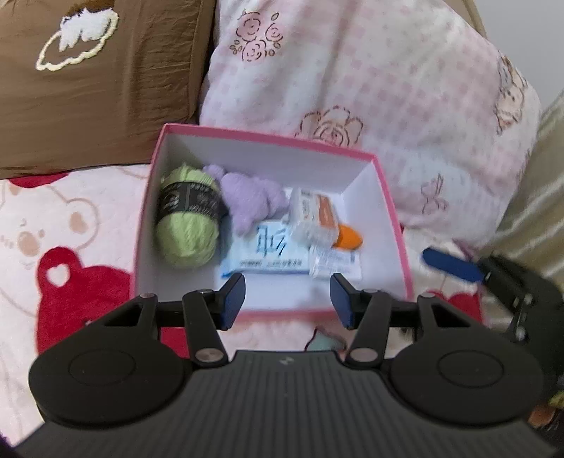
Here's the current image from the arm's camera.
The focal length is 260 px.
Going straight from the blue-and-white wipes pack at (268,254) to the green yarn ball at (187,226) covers 11.0 centimeters.
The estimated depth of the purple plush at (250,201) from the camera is 31.4 centimeters.
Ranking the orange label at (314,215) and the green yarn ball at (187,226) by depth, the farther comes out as the orange label.
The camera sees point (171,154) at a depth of 30.4 centimeters.
